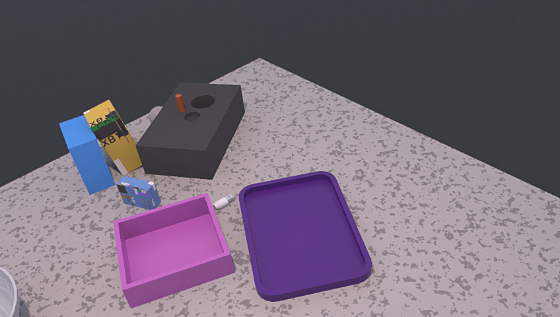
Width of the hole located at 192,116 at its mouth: 1.1 inches
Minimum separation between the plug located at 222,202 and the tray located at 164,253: 0.2 inches
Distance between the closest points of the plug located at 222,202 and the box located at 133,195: 3.5 inches
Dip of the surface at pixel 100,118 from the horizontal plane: 10 degrees
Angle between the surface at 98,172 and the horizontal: 90 degrees
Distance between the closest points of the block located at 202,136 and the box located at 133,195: 2.1 inches
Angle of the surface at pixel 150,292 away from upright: 0 degrees
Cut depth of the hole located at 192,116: 0.3 inches
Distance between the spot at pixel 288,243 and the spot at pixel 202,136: 9.3 inches
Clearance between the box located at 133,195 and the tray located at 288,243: 5.0 inches
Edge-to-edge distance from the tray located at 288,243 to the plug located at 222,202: 0.3 inches
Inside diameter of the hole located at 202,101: 1.7 inches
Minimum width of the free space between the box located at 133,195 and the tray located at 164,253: 1.5 inches
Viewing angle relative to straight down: 51 degrees
